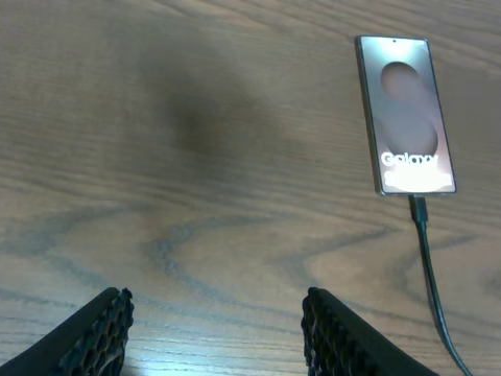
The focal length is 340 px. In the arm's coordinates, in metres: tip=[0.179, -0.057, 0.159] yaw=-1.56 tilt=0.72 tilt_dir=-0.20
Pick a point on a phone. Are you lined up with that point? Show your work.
Phone: at (413, 170)
Going straight down, the gripper lands at: (174, 286)
Offset right in the picture ≈ 0.210 m
Offset up in the picture ≈ 0.103 m
Picture right, in the arm's axes = (cos(yaw), sin(yaw)) = (cos(-1.56), sin(-1.56)) = (0.011, -1.000)
Picture up, in the arm's axes = (-sin(yaw), cos(yaw)) = (1.000, 0.011)
Move = offset right * picture right + offset up * picture up = 0.210 * (0.011, -1.000) + 0.103 * (1.000, 0.011) = (0.105, -0.209) m
Target = tip + move = (0.179, -0.057) + (0.105, -0.209) = (0.284, -0.266) m
Length of the move = sqrt(0.105^2 + (-0.209)^2) = 0.234 m
Lined up (within 0.02 m)? 0.234 >= 0.02, so no
